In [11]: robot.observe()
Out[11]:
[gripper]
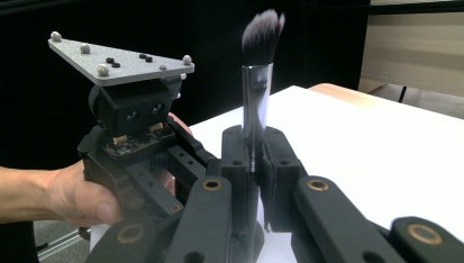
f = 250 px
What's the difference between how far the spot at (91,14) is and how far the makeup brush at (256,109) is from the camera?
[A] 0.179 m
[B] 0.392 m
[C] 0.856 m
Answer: C
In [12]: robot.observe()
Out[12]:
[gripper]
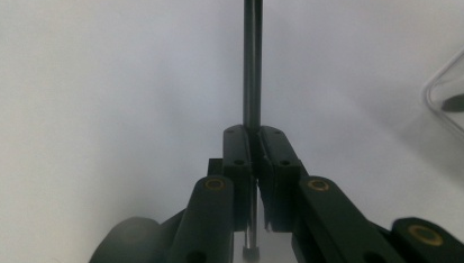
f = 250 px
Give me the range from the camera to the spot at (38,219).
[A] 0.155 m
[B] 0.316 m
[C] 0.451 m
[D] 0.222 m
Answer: A
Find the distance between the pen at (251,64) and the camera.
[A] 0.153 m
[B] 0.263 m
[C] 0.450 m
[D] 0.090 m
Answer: D
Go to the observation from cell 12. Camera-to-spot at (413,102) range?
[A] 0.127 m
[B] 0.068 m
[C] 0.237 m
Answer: A
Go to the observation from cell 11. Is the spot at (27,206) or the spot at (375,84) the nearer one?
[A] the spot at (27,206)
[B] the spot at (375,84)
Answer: A
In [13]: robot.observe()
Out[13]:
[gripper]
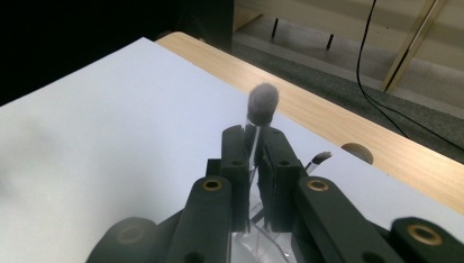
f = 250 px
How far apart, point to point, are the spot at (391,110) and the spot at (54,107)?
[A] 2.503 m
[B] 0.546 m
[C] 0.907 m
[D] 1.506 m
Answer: D
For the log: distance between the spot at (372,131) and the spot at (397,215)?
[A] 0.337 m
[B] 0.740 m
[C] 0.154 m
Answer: C
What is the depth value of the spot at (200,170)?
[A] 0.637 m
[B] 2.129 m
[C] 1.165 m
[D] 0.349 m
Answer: D
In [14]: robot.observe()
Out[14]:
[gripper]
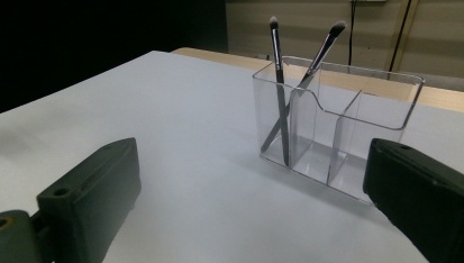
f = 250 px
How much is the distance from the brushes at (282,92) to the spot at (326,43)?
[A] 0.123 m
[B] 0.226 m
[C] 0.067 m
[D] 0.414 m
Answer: C
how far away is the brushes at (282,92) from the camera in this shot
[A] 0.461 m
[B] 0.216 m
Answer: B
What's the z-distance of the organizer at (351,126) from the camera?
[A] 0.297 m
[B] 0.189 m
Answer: B
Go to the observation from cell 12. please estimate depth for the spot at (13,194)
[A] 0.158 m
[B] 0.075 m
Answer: A
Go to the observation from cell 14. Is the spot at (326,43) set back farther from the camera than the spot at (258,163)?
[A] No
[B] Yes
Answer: A
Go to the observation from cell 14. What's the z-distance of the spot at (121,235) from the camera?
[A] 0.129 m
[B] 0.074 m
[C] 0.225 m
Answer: C
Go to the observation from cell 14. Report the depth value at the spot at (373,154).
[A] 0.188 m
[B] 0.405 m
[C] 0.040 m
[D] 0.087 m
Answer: D
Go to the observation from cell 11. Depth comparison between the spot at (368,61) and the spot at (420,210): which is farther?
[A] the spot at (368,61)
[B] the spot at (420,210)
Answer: A
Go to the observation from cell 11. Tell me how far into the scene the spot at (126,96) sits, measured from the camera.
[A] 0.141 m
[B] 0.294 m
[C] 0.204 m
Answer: A
